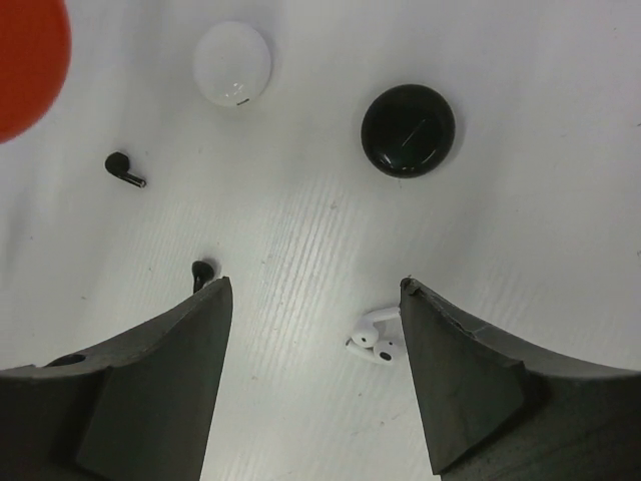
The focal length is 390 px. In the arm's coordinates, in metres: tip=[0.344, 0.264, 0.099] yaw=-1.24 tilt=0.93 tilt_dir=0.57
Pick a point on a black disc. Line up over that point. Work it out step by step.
Black disc: at (408, 129)
Spot straight below the gripper: (360, 271)
Offset right in the picture ≈ 0.030 m
Offset up in the picture ≈ 0.074 m
Picture right, in the arm's axes = (cos(yaw), sin(yaw)) = (cos(-1.24), sin(-1.24)) = (0.325, -0.946)
Picture up, in the arm's axes = (-sin(yaw), cos(yaw)) = (0.946, 0.325)
Move = offset right × picture right + offset up × picture up = 0.030 × (0.325, -0.946) + 0.074 × (0.946, 0.325) = (0.080, -0.004) m
New position = tip + move = (0.344, 0.264) + (0.080, -0.004) = (0.424, 0.260) m
Length of the move = √(0.080² + (-0.004)²) = 0.080 m
Lined up already (within 0.02 m)? 0.080 ≥ 0.02, so no
